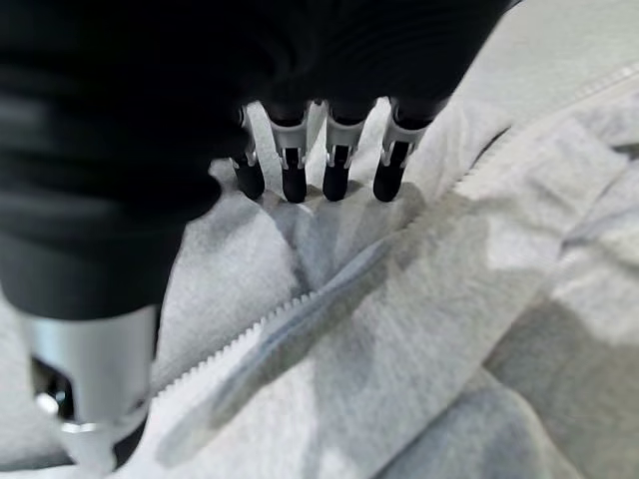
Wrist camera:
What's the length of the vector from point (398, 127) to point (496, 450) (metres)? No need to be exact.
0.11 m
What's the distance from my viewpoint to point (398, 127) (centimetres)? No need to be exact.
12 cm
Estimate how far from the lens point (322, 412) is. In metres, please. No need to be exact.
0.11 m
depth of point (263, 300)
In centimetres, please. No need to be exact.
14 cm
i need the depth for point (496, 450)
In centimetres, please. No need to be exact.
9 cm
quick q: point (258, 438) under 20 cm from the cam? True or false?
true
